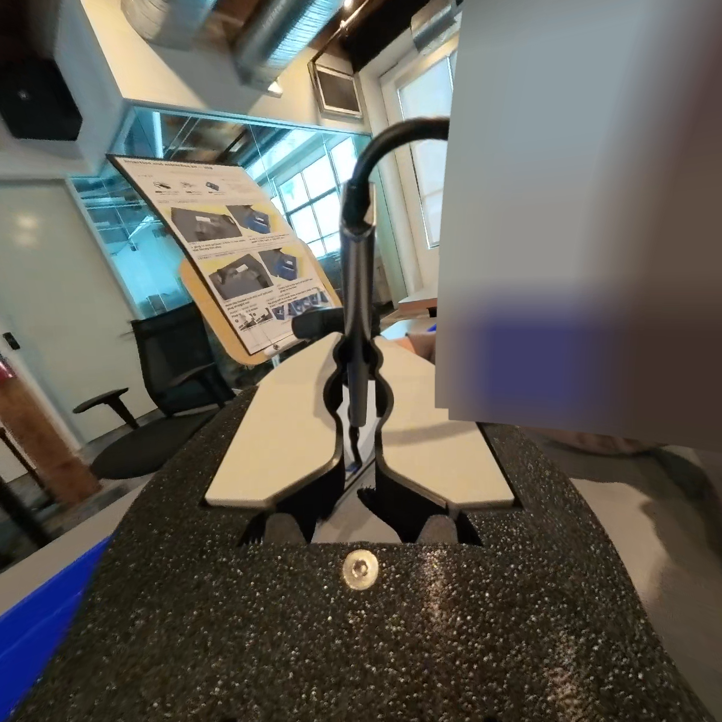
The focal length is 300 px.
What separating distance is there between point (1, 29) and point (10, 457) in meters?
3.575

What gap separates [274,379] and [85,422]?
4.050m

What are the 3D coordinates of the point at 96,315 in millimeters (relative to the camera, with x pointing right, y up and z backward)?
(-2695, 465, -3086)

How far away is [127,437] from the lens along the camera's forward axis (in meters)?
1.492

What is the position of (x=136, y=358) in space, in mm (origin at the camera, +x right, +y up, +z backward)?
(-2475, 27, -3343)

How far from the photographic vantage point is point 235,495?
6.4 cm

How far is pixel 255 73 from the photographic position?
273.6 cm

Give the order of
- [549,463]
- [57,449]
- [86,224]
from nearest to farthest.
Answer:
[549,463]
[57,449]
[86,224]

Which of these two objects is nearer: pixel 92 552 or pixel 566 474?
pixel 92 552

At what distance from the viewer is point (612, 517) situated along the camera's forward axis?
0.926 feet

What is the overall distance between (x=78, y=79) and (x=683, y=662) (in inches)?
161.48

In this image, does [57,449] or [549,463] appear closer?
[549,463]

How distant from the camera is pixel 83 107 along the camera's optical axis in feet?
8.420

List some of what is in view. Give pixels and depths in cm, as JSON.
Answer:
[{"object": "slim grey hub", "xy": [357, 297], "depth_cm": 10.3}]

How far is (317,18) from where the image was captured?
91.63 inches

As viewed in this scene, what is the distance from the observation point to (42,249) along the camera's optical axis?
2796mm

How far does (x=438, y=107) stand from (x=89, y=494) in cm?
524.6

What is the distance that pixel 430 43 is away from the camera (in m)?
3.015
